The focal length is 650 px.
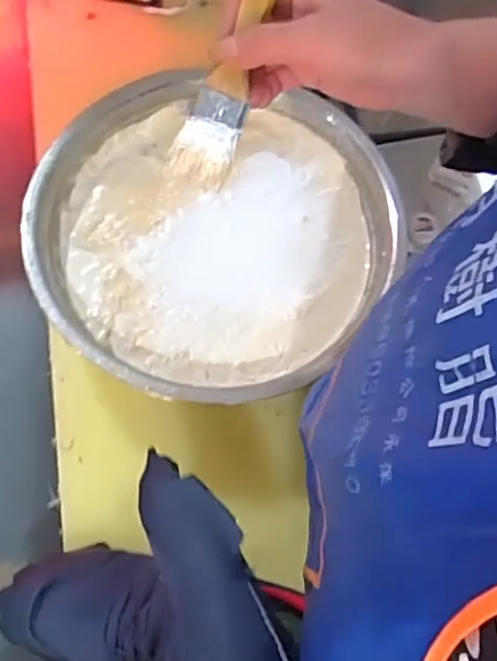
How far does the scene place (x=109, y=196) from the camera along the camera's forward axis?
2.125 feet

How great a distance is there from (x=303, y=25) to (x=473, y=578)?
0.300 m

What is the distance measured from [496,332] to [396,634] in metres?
0.131

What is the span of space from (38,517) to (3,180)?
1.257ft

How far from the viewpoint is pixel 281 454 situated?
1.975 feet

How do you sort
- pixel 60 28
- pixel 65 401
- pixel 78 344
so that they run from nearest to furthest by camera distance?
pixel 78 344 < pixel 65 401 < pixel 60 28

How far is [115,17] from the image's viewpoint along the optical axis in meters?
0.815

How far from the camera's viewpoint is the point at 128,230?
2.058ft

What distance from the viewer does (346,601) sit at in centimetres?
32.9

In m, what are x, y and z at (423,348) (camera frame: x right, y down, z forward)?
(0.080, 0.008, 0.300)

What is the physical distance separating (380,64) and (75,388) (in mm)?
396

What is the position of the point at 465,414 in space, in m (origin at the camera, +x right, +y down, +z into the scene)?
(0.085, 0.033, 0.255)

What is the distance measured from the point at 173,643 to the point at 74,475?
23.8 centimetres

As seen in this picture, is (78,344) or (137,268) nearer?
(78,344)

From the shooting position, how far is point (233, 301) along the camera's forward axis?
23.88 inches

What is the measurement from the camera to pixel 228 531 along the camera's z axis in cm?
39.1

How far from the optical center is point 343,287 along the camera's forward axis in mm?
621

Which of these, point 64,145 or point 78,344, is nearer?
point 78,344

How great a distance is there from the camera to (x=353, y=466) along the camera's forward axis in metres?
0.326

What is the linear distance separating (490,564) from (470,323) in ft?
0.304

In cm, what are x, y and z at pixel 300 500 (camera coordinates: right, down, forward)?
(4.5, 15.3, 58.1)

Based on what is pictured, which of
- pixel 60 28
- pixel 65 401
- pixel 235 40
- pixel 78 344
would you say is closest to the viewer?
pixel 235 40

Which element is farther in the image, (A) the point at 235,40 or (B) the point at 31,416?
(B) the point at 31,416
